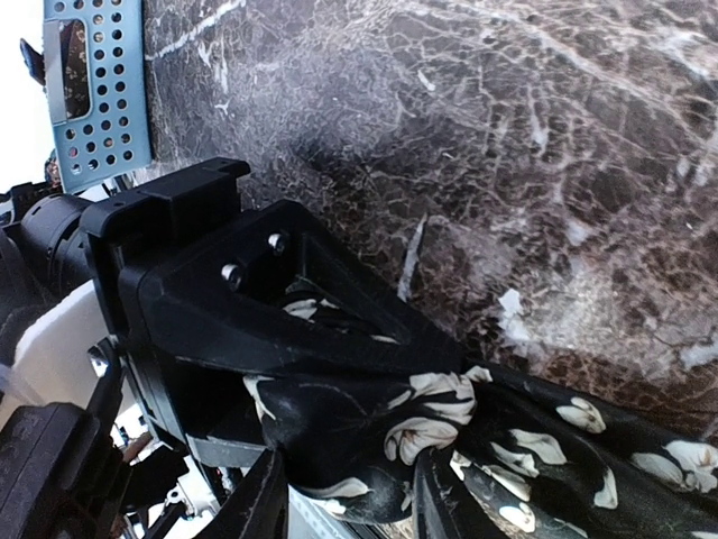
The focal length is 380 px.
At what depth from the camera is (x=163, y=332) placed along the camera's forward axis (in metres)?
0.087

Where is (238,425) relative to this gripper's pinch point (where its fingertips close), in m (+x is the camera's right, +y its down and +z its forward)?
(-0.034, -0.004, 0.015)

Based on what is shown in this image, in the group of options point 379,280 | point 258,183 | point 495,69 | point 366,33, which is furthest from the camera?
point 258,183

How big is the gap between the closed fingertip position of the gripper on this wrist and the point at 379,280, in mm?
53

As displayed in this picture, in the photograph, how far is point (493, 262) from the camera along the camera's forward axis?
3.45 inches

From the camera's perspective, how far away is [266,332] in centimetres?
8.5

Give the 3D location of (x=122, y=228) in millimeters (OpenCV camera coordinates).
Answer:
(-60, -11, 89)

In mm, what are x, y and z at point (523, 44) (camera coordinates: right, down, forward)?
(35, -46, 63)

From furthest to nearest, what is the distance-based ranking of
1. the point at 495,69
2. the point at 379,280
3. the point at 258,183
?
the point at 258,183 → the point at 379,280 → the point at 495,69

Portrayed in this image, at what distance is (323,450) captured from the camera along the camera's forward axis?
84mm

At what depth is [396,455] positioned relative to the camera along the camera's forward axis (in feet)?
0.281

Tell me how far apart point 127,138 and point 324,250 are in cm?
26.0

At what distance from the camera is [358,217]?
4.74 inches

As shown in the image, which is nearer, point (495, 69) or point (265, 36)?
point (495, 69)

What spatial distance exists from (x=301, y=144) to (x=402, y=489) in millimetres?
114

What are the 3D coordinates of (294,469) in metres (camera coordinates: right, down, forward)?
(-0.014, 0.051, 0.088)

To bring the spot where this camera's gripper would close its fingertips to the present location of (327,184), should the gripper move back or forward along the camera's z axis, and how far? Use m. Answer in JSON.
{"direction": "forward", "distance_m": 0.033}

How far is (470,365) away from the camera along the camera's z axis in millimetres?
96

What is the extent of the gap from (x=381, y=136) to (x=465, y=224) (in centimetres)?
3.4

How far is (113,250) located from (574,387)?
0.122 meters

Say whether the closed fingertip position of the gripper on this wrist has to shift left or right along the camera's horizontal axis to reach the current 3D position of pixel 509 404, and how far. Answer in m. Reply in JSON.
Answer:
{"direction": "right", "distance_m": 0.040}

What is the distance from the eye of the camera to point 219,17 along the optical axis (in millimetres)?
147

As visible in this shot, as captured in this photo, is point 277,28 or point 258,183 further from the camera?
point 258,183

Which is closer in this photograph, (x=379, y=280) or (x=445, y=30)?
(x=445, y=30)

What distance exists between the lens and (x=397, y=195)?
105mm

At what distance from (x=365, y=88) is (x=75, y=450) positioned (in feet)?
0.392

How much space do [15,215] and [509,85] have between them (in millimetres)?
227
